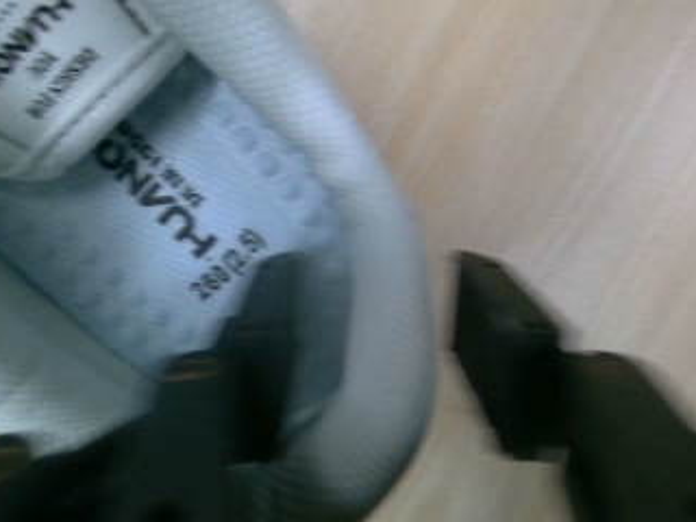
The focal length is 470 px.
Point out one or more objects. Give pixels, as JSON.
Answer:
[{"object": "padded heel collar", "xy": [386, 218]}]

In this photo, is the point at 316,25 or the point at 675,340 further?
the point at 675,340

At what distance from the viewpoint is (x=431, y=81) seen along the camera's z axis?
13.9cm

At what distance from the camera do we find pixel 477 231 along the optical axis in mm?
149

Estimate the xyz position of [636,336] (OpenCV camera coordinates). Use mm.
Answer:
(94, 25, 157)

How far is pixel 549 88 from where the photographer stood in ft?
0.46

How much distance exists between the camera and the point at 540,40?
13.8 cm

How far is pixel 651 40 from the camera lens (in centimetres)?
13.8

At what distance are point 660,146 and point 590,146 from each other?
0.069 ft

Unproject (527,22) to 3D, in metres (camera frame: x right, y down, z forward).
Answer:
(0.051, -0.069, 0.137)

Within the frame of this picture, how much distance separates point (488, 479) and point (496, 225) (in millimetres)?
90

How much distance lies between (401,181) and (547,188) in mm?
45

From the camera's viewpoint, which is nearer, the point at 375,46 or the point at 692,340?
the point at 375,46

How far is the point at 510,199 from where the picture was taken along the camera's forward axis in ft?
0.48

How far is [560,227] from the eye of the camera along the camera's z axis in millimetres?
149

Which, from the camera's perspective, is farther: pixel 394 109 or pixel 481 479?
pixel 481 479

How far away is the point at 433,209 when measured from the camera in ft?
0.48

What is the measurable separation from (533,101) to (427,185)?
0.04m
